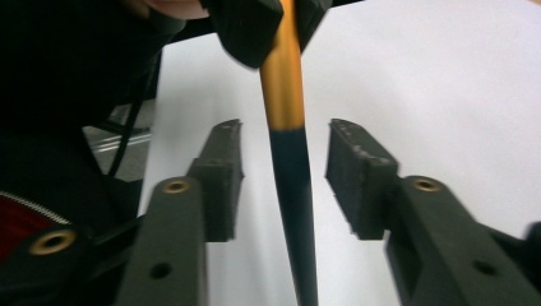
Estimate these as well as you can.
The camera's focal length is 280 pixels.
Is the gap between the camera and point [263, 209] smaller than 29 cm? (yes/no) Yes
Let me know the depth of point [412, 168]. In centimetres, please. 22.2
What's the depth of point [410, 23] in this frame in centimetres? 36.6
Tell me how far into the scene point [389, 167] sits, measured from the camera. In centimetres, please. 7.5
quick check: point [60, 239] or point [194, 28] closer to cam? point [60, 239]
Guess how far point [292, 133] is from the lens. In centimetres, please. 8.7
